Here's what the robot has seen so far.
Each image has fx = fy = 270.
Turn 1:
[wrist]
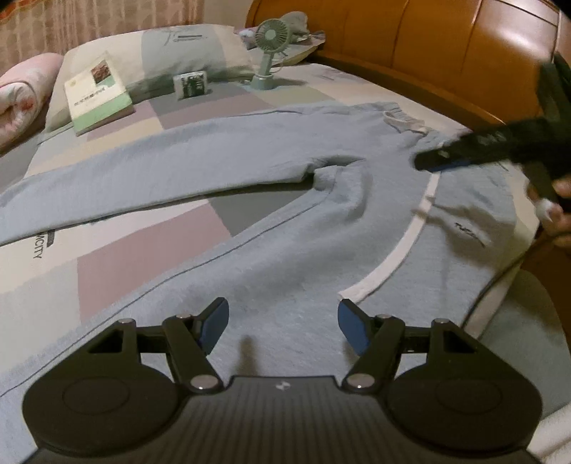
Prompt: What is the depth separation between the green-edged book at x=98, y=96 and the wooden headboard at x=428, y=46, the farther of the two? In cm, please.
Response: ~7.6 cm

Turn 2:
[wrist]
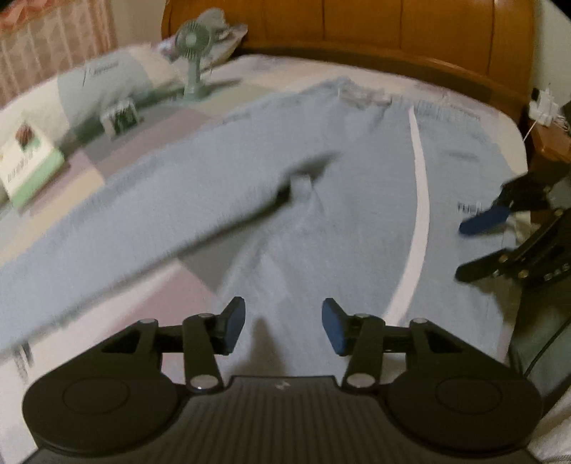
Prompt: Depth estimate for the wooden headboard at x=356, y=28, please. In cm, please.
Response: ~58.3 cm

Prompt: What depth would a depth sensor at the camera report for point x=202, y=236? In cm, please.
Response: ~24.4 cm

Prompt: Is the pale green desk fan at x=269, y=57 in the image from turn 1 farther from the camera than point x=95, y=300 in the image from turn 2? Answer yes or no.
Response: yes

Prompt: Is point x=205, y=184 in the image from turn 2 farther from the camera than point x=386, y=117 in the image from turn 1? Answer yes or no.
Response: no

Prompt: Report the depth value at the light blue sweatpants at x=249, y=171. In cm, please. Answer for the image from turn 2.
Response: ~30.9 cm

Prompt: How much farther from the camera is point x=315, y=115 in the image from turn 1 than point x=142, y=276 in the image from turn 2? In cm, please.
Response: 24.9 cm

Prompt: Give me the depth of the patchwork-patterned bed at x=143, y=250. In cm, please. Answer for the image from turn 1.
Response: ~24.6 cm

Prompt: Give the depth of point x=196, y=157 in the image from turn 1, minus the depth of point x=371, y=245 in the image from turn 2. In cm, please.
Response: 13.6 cm

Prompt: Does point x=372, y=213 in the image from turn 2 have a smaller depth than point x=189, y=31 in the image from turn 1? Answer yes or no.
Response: yes

